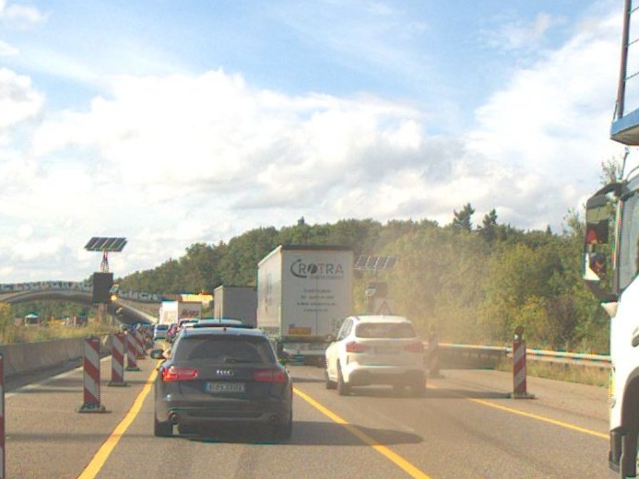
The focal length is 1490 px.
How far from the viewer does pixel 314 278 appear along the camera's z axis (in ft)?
170

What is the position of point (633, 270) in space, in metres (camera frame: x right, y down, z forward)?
(2.42, 0.23, 11.63)

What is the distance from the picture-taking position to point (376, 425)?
22669 millimetres

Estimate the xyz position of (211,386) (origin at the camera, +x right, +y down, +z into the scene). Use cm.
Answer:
(-138, 179, 1892)

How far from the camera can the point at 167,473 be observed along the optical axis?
15.0m

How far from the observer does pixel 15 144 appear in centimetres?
1239

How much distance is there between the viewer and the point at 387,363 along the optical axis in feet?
102

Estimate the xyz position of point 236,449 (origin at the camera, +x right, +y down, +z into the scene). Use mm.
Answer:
(-1009, 2440, 17990)

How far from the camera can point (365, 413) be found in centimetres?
2585

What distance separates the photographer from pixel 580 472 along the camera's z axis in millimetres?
15841

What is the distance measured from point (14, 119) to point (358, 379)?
19.8m

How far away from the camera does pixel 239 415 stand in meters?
18.8

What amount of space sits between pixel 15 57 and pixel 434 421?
12.8m

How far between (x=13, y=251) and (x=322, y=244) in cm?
3946

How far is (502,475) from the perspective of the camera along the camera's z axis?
15.4 meters
